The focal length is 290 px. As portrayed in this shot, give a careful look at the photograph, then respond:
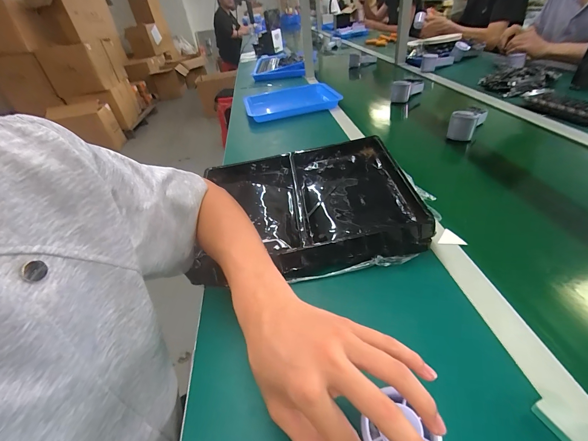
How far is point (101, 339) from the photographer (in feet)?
0.797

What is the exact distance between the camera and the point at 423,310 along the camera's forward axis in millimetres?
373

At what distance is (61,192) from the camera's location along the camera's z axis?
0.725 feet

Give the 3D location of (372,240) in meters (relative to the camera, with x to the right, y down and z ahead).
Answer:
(0.110, 0.028, 0.401)

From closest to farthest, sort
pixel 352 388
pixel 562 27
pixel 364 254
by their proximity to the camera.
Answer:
1. pixel 352 388
2. pixel 364 254
3. pixel 562 27

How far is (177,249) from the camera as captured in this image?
0.338 metres

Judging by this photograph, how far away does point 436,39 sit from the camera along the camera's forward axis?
1.414 meters

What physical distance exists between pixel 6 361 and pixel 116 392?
10.6 centimetres

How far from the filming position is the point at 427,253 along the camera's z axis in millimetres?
424

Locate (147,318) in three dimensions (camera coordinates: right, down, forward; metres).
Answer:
(-0.141, 0.094, 0.275)

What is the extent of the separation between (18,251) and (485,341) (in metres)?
0.436

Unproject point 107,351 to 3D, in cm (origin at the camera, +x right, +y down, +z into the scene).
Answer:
(-16.2, 11.4, 24.8)

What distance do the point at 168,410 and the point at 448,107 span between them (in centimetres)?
112.2

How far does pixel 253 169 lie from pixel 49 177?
42.1 centimetres

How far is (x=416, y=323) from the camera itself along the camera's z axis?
14.42 inches

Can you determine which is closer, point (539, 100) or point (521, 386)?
point (521, 386)

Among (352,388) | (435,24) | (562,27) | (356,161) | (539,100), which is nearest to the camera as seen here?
(352,388)

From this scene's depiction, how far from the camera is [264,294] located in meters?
0.264

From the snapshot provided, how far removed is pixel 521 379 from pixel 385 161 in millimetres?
422

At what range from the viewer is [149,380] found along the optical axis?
281 millimetres

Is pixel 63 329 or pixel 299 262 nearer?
pixel 63 329

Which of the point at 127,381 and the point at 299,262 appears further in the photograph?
the point at 299,262

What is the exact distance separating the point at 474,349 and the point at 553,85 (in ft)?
3.179
